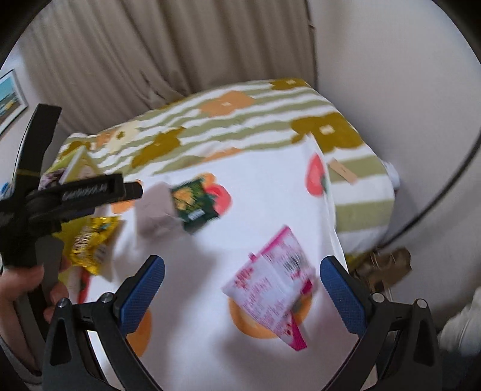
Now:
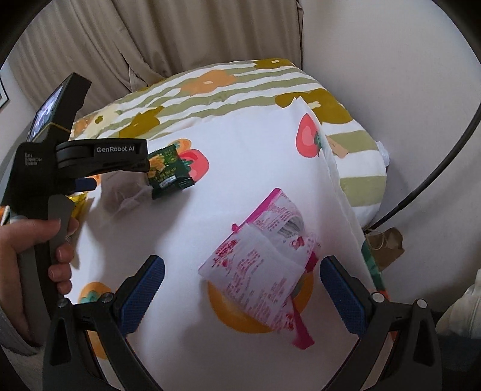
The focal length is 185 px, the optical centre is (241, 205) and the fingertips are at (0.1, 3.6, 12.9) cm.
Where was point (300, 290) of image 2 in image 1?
[298, 307]
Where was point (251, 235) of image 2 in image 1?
[264, 266]
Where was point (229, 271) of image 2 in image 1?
[247, 291]
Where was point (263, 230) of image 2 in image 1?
[273, 262]
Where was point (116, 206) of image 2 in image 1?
[150, 233]
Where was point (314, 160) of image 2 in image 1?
[319, 200]
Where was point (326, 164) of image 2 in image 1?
[327, 207]
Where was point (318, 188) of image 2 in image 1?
[320, 226]
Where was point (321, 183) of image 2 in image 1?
[322, 223]
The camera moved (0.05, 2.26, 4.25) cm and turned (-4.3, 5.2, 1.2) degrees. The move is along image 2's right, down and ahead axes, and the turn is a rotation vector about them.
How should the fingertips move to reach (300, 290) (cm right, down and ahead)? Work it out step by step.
Same point in image 1: (298, 307)
Lens distortion: too large to triangulate
Estimated depth ≈ 12.8 cm
Right of the camera ≈ 4.6 cm
Down from the camera ≈ 6.6 cm
From the fingertips = (right, down, depth) - fingertips = (4.6, 6.6, 12.8) - (0.1, 3.6, 12.9) = (4.5, 3.0, -0.1) cm
Between the fingers? no
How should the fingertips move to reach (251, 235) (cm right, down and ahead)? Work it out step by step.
Same point in image 1: (264, 266)
Lens distortion: too large to triangulate
Estimated depth ≈ 12.3 cm
Right of the camera = (x - centre x) · depth / focal length = (251 - 241) · 12.3 / 185 = 0.7 cm
Down from the camera = (y - centre y) · depth / focal length = (235 - 205) · 12.3 / 185 = 2.0 cm
From the fingertips = (right, down, depth) - fingertips = (0.7, 2.0, 12.3) - (0.1, 3.6, 12.9) = (0.6, -1.6, -0.6) cm
Between the fingers? maybe
